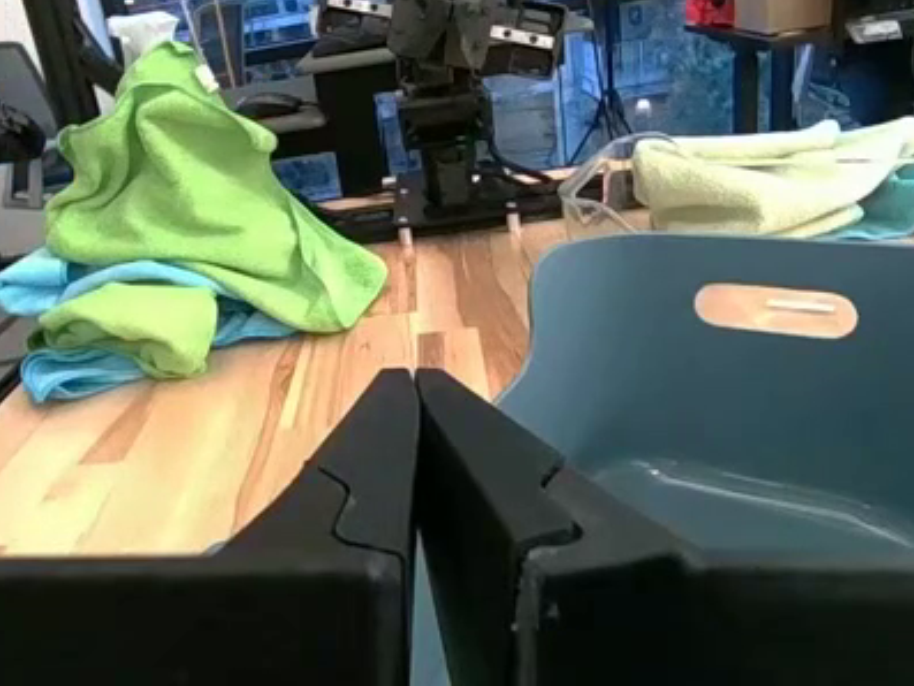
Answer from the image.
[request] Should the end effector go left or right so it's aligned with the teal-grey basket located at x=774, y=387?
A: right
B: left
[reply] A
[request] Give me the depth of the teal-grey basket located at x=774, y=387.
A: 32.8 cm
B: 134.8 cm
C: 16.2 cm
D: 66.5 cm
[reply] A
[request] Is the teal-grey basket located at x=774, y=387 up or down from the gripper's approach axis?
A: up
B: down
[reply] B
